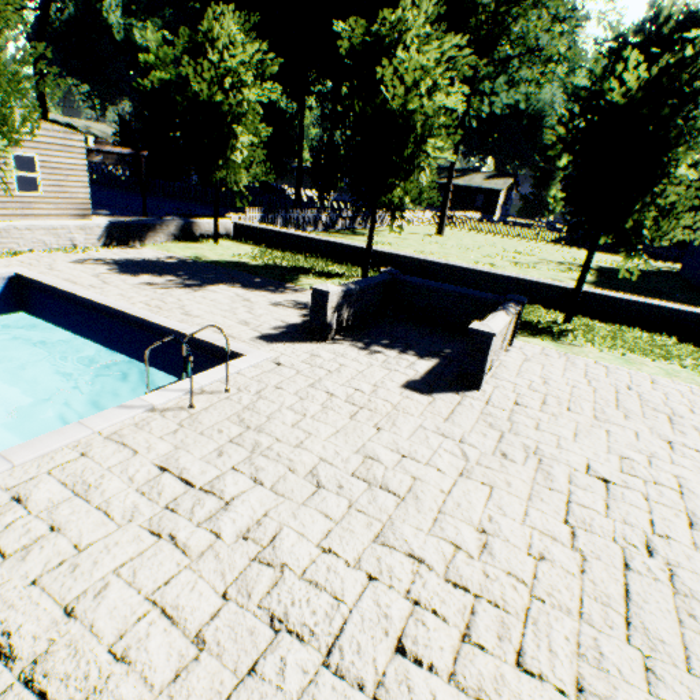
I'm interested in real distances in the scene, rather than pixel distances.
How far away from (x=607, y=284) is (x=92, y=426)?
22.8 metres

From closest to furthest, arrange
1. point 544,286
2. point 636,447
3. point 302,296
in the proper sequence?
point 636,447, point 302,296, point 544,286

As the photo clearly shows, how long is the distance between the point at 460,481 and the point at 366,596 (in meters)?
2.04

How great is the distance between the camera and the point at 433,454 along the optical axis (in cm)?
551

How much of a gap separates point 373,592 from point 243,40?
19068mm

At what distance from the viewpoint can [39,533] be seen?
3.52 m

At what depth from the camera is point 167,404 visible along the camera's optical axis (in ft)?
18.9

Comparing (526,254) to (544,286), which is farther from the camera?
(526,254)

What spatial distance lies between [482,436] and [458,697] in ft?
12.0

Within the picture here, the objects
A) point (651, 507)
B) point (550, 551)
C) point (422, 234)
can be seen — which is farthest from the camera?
point (422, 234)

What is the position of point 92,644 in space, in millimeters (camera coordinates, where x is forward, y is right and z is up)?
(2749, -1715, -1963)

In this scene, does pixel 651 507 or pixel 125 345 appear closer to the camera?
pixel 651 507

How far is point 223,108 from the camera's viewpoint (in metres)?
15.3

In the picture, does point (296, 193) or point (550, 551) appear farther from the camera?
point (296, 193)

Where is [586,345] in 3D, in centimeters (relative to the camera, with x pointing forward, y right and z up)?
(1108, 583, 7)

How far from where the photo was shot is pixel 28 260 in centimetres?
1188

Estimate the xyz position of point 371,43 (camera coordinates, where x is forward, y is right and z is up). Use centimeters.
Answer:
(1318, 60, 881)

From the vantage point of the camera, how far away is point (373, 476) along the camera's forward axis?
4909mm

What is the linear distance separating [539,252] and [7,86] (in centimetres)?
3000

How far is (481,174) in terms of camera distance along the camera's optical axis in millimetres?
64897

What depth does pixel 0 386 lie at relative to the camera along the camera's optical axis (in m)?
10.3

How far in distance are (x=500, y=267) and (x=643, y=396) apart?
14931 mm

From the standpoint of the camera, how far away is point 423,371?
8.06m
